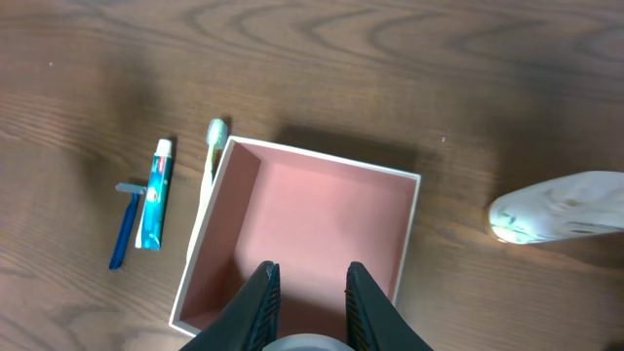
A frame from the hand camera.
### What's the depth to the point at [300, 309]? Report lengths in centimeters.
35.6cm.

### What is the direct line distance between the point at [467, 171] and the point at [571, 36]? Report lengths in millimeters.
202mm.

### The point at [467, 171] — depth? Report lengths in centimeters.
35.4cm.

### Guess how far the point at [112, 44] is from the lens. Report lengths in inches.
20.3in.

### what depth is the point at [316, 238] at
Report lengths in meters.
0.372m.

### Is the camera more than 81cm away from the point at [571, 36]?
No.

